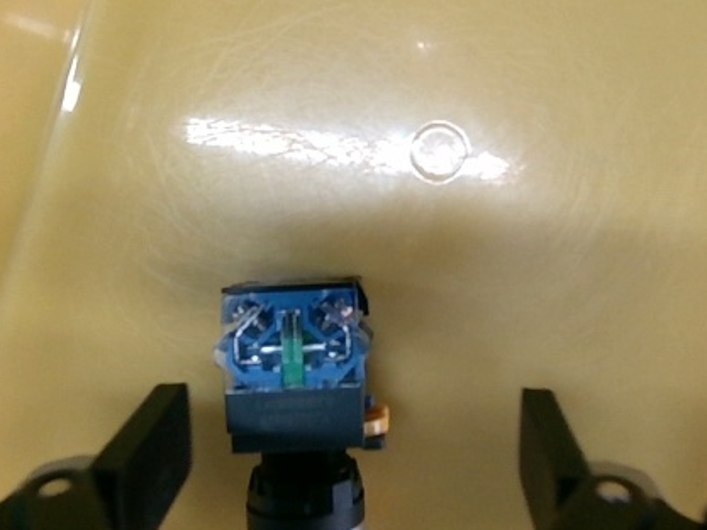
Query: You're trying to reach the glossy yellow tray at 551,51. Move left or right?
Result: right
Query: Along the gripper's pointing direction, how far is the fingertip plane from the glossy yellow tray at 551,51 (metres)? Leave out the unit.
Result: 0.034
